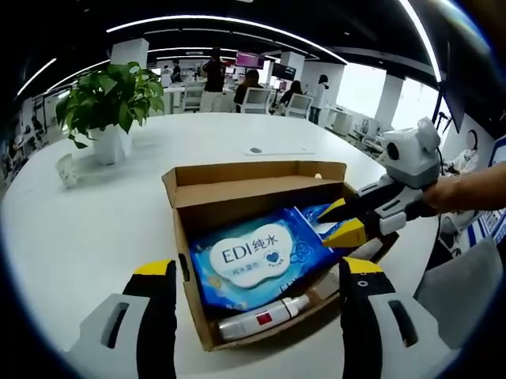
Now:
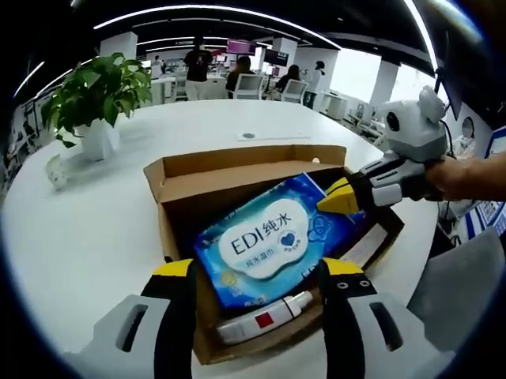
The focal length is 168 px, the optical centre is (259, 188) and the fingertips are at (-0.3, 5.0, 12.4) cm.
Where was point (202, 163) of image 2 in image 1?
[212, 175]
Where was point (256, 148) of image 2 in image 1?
[262, 163]
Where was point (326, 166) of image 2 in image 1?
[327, 181]
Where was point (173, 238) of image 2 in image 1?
[186, 241]
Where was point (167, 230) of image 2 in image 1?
[181, 233]
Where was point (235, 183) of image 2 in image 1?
[243, 194]
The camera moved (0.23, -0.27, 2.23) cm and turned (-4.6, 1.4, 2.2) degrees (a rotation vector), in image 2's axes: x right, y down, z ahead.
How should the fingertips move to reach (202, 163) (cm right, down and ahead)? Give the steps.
Match in image 1: (212, 175)
Lens distortion: small
Without the rotation = (212, 175) rotated by (4.6, -1.4, -2.2) degrees = (206, 163)
Parallax in x = 206 - 202 = 4 px, too small to triangulate
Depth by eye ~ 30.8 cm
Right of the camera ~ -10.8 cm
Down from the camera ~ -4.7 cm
Offset = (right, down, depth) - fingertips = (-10.8, -4.7, 30.8) - (-0.3, 5.0, 12.4) = (-10.5, -9.7, 18.4) cm
Between the fingers? no
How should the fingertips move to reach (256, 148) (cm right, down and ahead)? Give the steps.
Match in image 1: (262, 163)
Lens distortion: small
Without the rotation = (262, 163) rotated by (4.6, -1.4, -2.2) degrees = (257, 149)
Parallax in x = 257 - 256 = 1 px, too small to triangulate
Depth by eye ~ 35.5 cm
Right of the camera = (x - centre x) * depth / focal length = (256 - 259) * 35.5 / 168 = -0.6 cm
Down from the camera = (y - centre y) * depth / focal length = (148 - 188) * 35.5 / 168 = -8.5 cm
Offset = (right, down, depth) - fingertips = (-0.6, -8.5, 35.5) - (-0.3, 5.0, 12.4) = (-0.3, -13.5, 23.1) cm
Between the fingers? no
